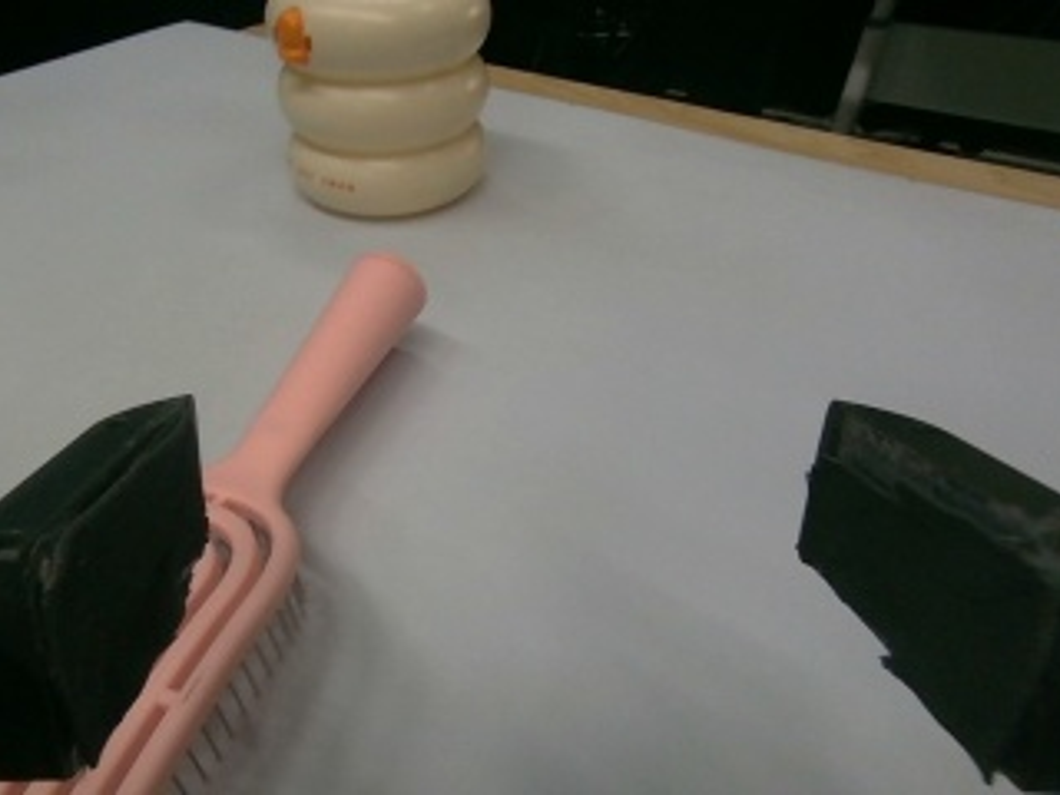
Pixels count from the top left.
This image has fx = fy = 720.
the handle breadth ... 2.1 centimetres
